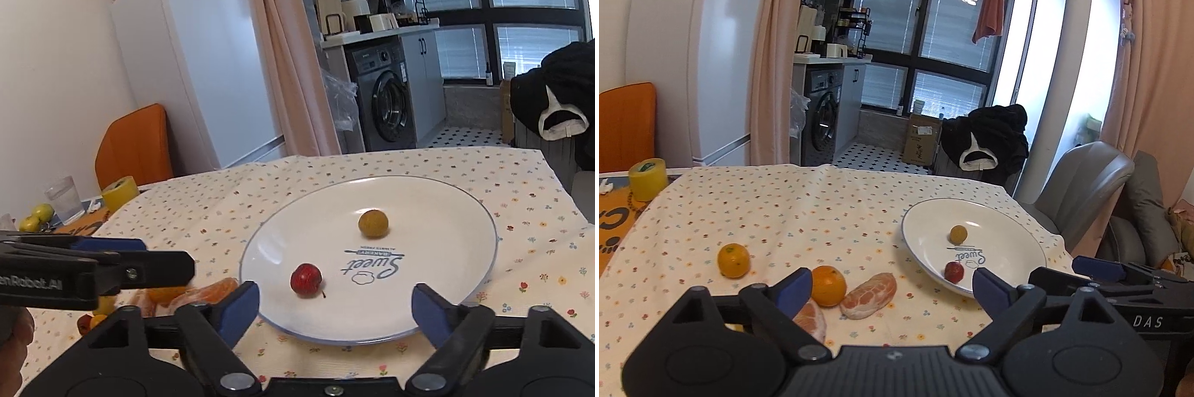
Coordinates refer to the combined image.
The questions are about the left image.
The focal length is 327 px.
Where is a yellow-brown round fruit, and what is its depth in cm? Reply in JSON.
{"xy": [372, 222], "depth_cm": 29.5}
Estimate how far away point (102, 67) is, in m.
1.068
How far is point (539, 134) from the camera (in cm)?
89.1
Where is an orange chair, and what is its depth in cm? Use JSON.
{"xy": [134, 148], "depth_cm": 111.3}
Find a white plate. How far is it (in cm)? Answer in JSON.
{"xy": [446, 200], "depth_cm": 29.1}
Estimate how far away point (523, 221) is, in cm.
28.1
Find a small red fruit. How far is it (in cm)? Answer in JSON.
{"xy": [306, 279], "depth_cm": 24.6}
